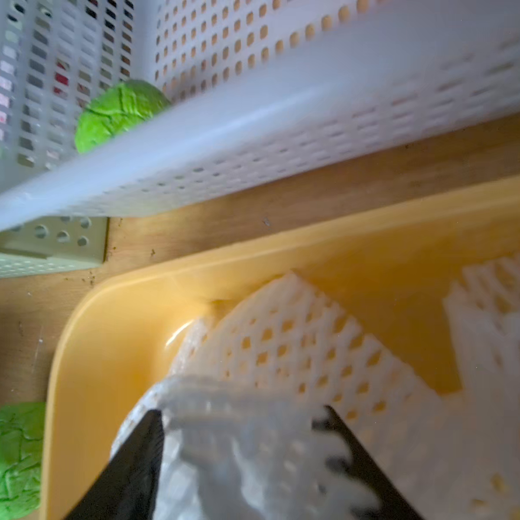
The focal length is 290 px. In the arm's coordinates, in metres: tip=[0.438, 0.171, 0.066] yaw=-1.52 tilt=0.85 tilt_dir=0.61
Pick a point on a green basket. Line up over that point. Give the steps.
Green basket: pixel (54, 244)
Going straight down, the gripper lands at: (296, 390)
Error right in the image ≈ -0.157 m
Error up in the image ≈ 0.081 m
Image right, in the arm's axes = (cos(yaw), sin(yaw)) = (cos(-1.52), sin(-1.52)) = (0.051, -0.999)
Image up, in the arm's axes = (-sin(yaw), cos(yaw)) = (0.999, 0.051)
Move = error right × image right + error up × image up = -0.157 × (0.051, -0.999) + 0.081 × (0.999, 0.051) = (0.073, 0.161) m
New position = tip + move = (0.438, 0.171) + (0.073, 0.161) = (0.511, 0.332) m
Distance to move = √(0.073² + 0.161²) = 0.177 m
Already lined up (within 0.02 m)? 0.177 ≥ 0.02, so no
